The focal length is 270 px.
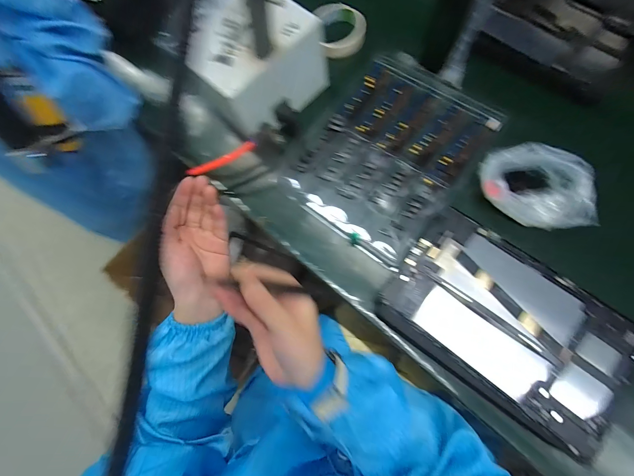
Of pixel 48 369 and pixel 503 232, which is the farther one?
pixel 48 369

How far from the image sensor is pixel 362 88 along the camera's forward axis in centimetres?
41.5

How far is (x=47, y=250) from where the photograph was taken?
1.297 metres

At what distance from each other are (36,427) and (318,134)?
66.06 inches

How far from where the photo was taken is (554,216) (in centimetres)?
30.8

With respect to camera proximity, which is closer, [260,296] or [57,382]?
[260,296]

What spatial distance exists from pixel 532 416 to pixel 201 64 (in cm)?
54.6

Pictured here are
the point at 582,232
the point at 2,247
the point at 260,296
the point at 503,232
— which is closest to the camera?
the point at 260,296

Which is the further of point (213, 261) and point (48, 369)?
point (48, 369)

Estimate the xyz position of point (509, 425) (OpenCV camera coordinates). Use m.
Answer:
(0.206, 0.200, 0.285)

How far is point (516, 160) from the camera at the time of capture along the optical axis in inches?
12.95

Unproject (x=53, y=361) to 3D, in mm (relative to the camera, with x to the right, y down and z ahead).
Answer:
(-1170, 546, 1183)

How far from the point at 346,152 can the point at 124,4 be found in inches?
19.13

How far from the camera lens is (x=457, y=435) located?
26.7cm

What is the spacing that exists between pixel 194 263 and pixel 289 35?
301mm

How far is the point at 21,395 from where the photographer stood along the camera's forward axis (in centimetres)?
112.6

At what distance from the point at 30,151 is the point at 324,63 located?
0.360m

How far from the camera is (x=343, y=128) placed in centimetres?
40.6

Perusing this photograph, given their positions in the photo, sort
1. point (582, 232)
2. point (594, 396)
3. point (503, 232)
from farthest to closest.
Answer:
point (582, 232) → point (503, 232) → point (594, 396)

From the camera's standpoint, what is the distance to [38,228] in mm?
1232

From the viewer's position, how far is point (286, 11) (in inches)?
12.57

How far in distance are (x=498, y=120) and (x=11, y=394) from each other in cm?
187.3

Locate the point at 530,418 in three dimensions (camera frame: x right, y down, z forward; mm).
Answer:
(219, 186, 274)
